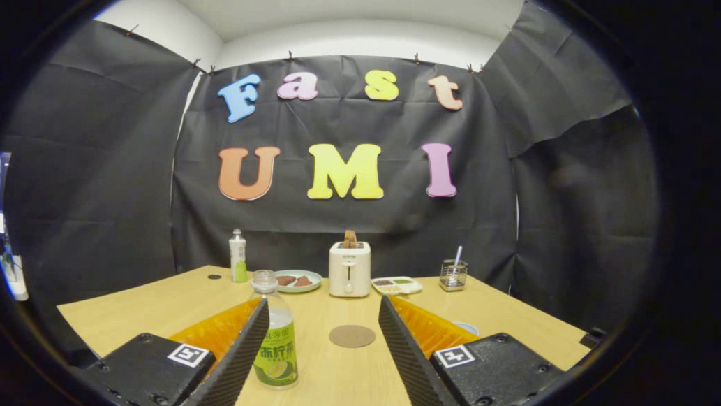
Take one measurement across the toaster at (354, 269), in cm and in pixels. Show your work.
Actual size ≈ 11.9 cm
Opposite edges: (329, 269), (370, 269)
Apparent size = 370 - 329 = 41 px
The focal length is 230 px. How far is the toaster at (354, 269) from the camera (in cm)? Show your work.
Distance from the camera = focal length * actual size / apparent size = 230 * 11.9 / 41 = 66.8 cm
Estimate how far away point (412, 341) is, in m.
0.083
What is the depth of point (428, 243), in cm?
92.2
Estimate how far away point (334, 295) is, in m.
0.627
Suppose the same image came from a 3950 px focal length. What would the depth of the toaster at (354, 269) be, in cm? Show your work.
Distance from the camera = focal length * actual size / apparent size = 3950 * 11.9 / 41 = 1146.5 cm
